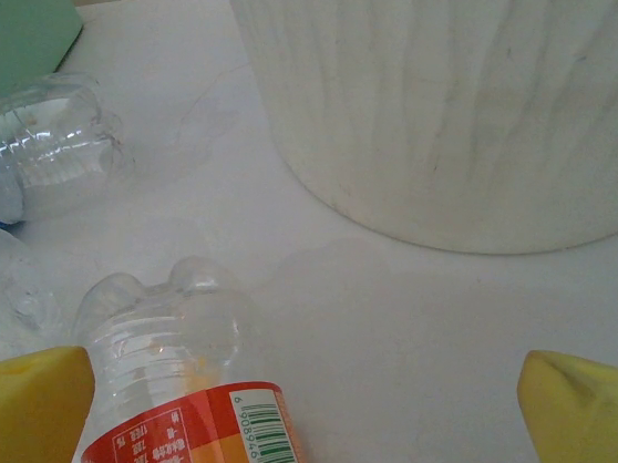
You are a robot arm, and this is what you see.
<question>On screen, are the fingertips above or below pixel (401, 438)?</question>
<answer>above</answer>
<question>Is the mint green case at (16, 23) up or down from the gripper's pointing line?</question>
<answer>up</answer>
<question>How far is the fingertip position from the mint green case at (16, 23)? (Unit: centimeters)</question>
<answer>30.9</answer>
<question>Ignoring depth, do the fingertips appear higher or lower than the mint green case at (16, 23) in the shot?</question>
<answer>lower</answer>
